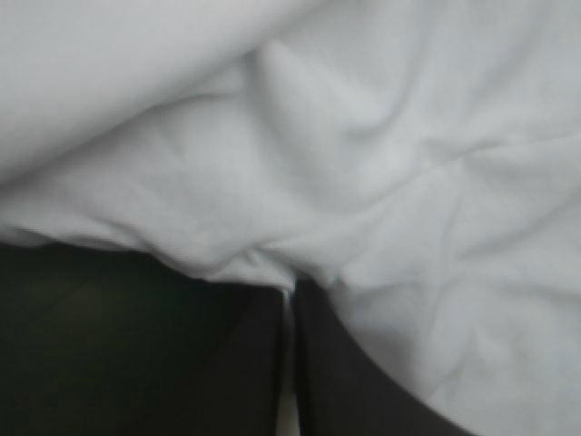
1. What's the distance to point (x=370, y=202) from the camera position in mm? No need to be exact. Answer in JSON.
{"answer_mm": 108}
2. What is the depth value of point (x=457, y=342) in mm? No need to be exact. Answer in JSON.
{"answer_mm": 128}
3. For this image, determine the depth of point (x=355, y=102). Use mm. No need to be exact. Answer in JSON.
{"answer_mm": 100}
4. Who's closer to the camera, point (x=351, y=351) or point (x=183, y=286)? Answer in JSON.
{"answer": "point (x=351, y=351)"}
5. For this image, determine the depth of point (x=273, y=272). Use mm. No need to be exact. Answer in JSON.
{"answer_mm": 110}
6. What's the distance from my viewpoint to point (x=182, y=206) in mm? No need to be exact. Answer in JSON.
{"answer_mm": 97}
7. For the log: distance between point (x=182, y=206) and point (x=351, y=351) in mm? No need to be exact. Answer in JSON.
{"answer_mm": 46}
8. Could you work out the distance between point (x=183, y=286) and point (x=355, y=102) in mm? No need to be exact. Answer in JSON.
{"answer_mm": 61}
